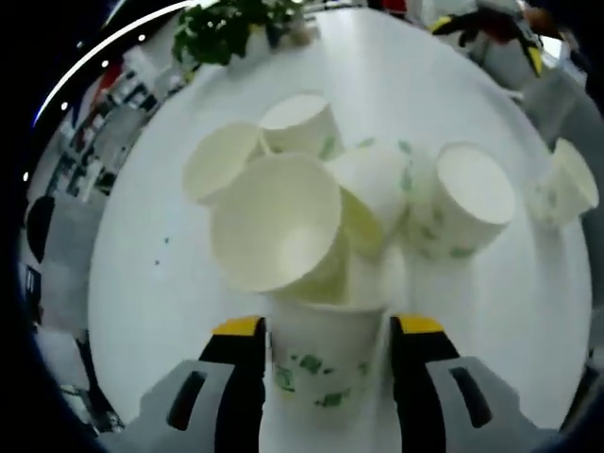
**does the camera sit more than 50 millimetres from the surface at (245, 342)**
yes

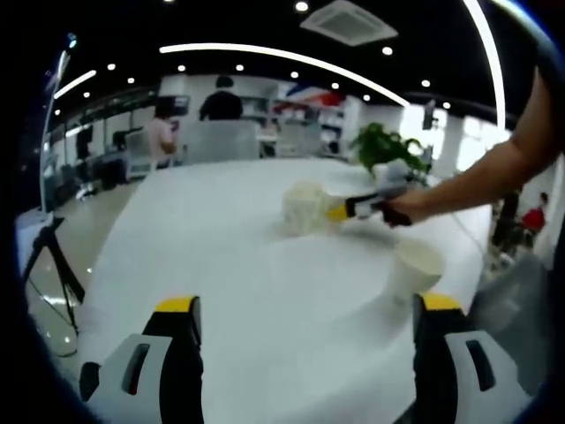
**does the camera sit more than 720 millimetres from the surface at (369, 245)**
no

